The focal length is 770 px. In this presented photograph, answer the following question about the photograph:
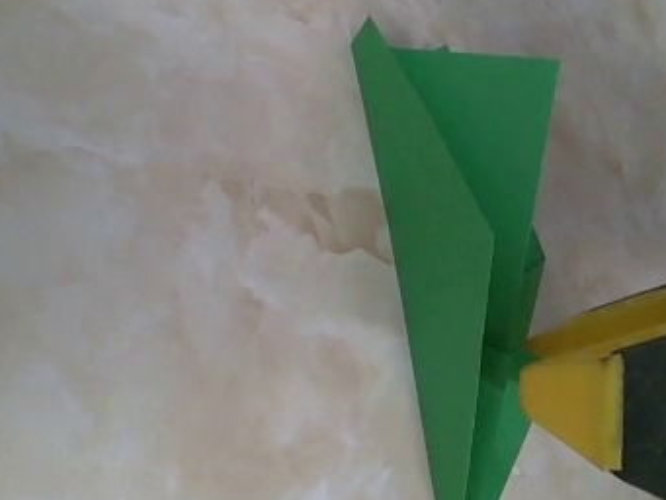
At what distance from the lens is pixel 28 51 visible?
0.20 metres

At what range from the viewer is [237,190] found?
24.6 centimetres

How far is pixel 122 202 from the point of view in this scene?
216 millimetres

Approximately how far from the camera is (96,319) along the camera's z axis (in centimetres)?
20.5

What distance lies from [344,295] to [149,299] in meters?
0.08

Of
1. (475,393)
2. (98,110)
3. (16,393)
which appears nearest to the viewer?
(16,393)

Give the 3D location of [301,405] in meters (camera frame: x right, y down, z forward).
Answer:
(-0.010, 0.050, 0.250)

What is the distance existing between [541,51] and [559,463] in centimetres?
20.3

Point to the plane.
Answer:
[457, 229]

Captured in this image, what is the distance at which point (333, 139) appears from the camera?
0.919 ft

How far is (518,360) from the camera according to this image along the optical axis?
0.29m

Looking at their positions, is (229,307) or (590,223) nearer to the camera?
(229,307)

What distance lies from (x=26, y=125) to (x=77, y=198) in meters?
0.02

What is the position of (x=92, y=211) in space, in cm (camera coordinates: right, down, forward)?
(-6.7, -1.1, 20.9)

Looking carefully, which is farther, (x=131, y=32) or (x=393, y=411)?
(x=393, y=411)

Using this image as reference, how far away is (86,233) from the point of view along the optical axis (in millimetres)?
207

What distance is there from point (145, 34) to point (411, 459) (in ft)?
0.57

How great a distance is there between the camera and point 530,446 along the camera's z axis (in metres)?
0.33
